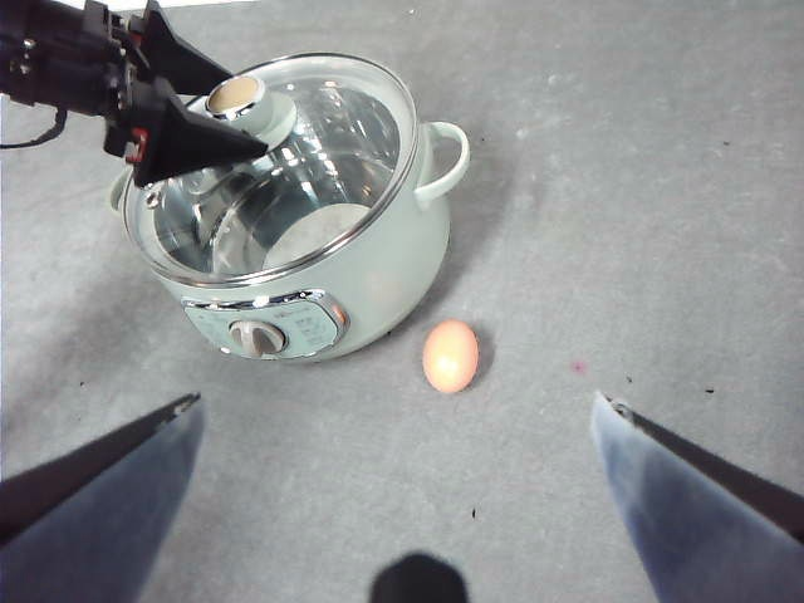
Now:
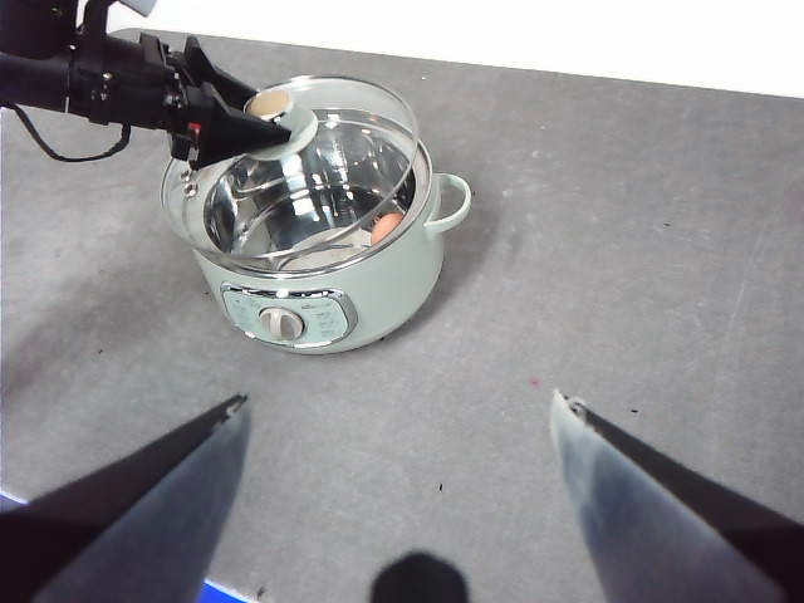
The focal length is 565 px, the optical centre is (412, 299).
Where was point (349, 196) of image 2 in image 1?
[330, 166]
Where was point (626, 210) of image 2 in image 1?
[672, 132]
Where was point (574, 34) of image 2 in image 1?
out of view
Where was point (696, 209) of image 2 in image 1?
[762, 118]
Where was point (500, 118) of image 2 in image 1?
[506, 43]
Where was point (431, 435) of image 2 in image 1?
[456, 447]
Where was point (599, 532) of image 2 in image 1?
on the gripper
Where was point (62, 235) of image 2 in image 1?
[36, 256]
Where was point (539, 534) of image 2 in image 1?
[602, 565]
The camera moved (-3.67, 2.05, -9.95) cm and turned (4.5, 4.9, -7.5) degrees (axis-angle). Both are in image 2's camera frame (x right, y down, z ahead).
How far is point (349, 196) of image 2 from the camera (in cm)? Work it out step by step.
Same point in image 1: (330, 166)
Lens distortion: small
Without the rotation = (330, 166) rotated by (-4.5, -4.9, 7.5) degrees = (297, 198)
Shift in x = 297 - 349 = -52 px
Pixels from centre = 297 - 412 = -115 px
Depth = (focal length * move right - pixels from centre * move ahead) / shift = (565 * (-3.67) - (-115) * (-9.95)) / (-52) = (-2073.55 - 1144.25) / (-52) = -3217.8 / (-52) = 61.9 cm
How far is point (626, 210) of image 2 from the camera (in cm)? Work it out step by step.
Same point in image 1: (672, 132)
Lens distortion: small
Without the rotation = (672, 132) rotated by (-4.5, -4.9, 7.5) degrees = (627, 214)
Shift in y = 214 - 210 = 4 px, too small to triangulate
Depth by eye ≈ 65.4 cm
